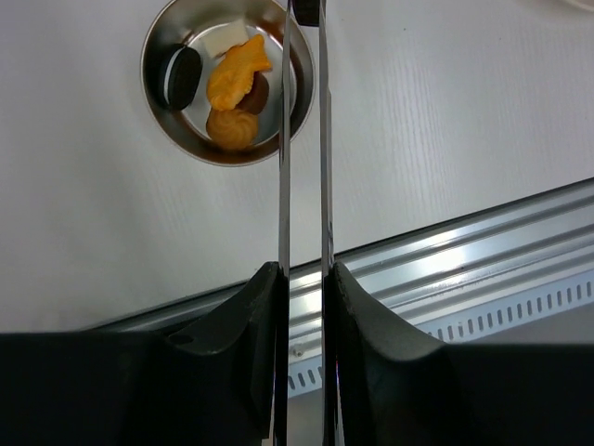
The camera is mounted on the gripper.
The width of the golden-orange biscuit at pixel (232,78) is 1.2 inches.
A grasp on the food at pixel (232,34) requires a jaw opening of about 0.7 inches.
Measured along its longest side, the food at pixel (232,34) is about 1.4 inches.
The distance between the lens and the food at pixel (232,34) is 10.8 inches.
